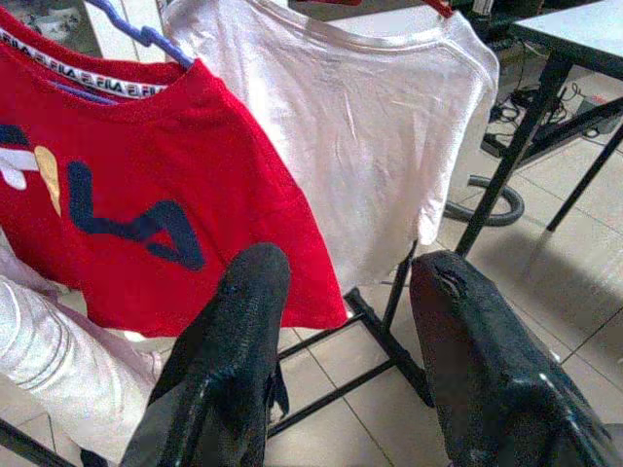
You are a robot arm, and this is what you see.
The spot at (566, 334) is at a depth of 44.6 inches.
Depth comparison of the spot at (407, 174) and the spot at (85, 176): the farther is the spot at (407, 174).
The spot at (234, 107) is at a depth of 9.8 inches.
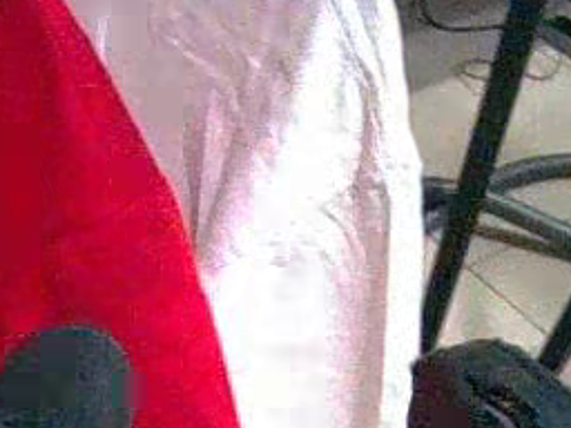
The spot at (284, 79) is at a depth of 15.0 inches.
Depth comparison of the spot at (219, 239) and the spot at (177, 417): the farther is the spot at (219, 239).
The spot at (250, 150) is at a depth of 15.6 inches.
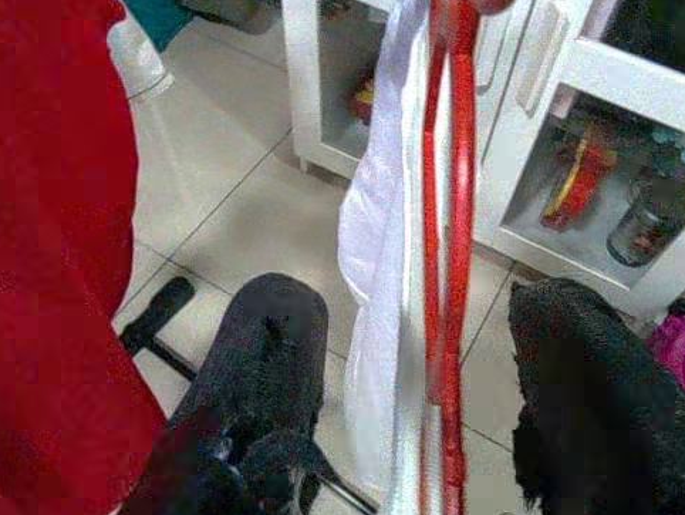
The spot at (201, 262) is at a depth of 41.1 inches.
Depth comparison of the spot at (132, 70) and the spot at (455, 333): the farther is the spot at (132, 70).
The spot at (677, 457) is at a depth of 2.3 inches.
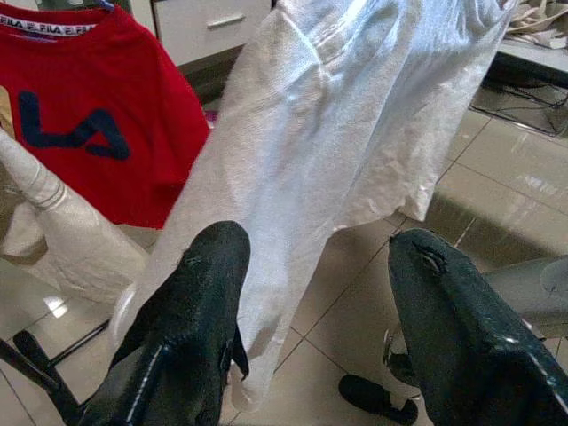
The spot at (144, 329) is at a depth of 2.5 inches.
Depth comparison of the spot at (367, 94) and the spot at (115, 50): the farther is the spot at (115, 50).
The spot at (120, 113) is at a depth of 18.5 inches.
